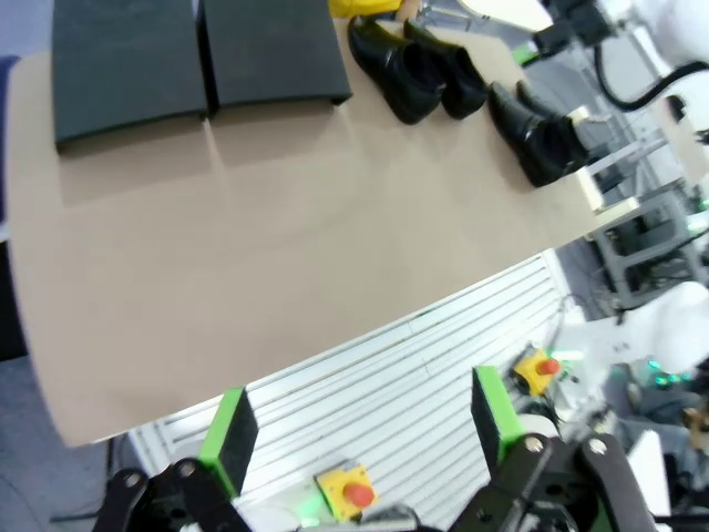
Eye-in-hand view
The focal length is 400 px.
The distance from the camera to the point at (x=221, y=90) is 49.1 cm.
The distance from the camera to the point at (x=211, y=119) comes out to 54.6 cm.
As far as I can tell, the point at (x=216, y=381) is 46.2 cm from the camera.
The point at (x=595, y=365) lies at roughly 81.1 cm from the camera.
